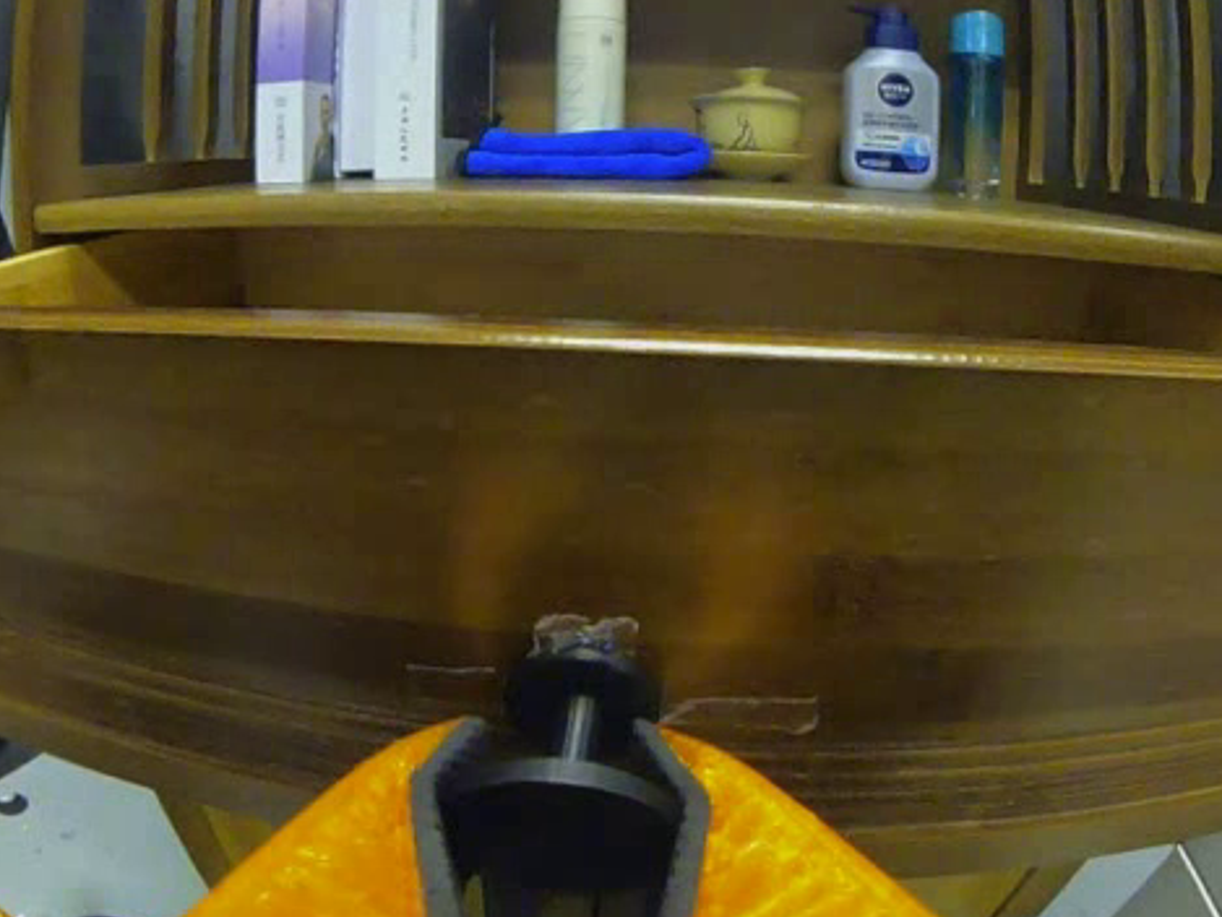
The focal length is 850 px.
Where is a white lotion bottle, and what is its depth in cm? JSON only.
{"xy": [889, 110], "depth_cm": 48.4}
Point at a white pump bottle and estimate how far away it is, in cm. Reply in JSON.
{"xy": [592, 27], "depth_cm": 48.0}
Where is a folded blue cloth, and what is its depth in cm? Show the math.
Pixel: (584, 152)
Opposite edges: (467, 153), (712, 153)
Size in pixels = 712 - 467 = 245 px
True size ≈ 13.5 cm
Distance from the camera = focal length · true size / size in pixels = 850 · 13.5 / 245 = 46.8 cm
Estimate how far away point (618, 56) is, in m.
0.491
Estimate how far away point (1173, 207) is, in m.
0.343
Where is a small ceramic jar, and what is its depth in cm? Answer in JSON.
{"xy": [749, 121], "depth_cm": 49.5}
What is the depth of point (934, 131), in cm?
48.8
